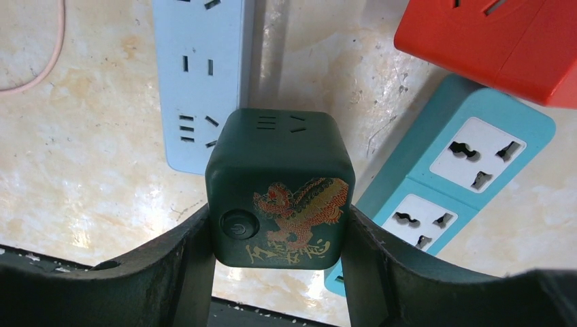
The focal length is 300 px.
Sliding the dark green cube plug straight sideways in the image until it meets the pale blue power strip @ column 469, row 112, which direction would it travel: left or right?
right
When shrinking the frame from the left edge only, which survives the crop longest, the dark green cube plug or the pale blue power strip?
the pale blue power strip
